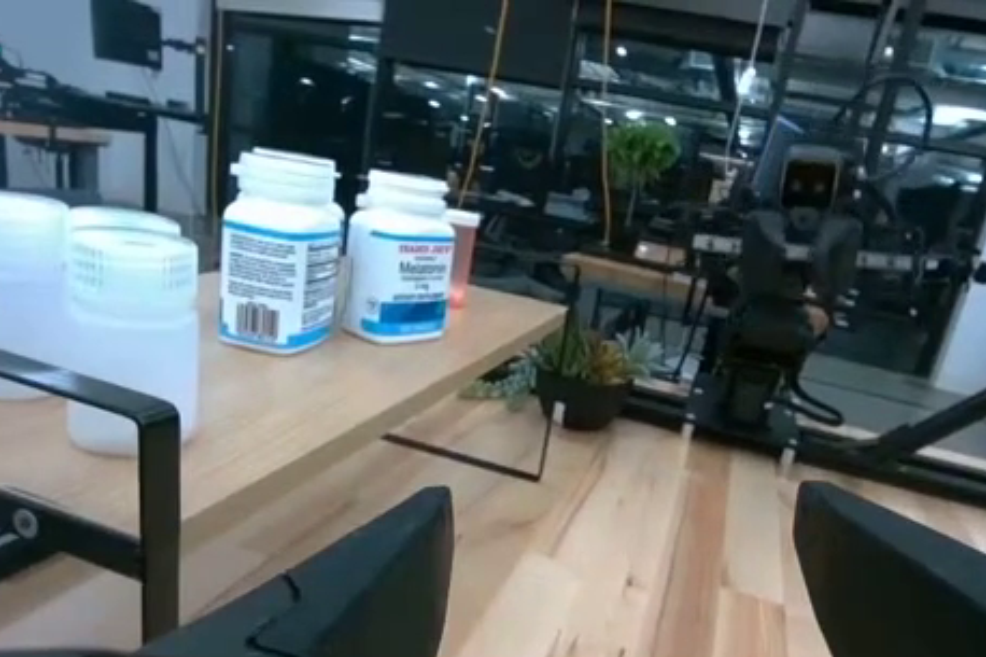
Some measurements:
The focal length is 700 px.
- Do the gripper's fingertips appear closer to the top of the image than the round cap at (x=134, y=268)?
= no
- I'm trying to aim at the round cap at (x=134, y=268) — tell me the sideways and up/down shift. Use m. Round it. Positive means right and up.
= -0.12, 0.02
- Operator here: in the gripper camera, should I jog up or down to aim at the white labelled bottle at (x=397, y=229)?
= up
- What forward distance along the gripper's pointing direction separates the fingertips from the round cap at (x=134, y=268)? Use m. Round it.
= 0.09
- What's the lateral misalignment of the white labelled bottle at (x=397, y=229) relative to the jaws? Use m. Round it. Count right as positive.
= -0.09
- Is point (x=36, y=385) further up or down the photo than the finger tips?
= up
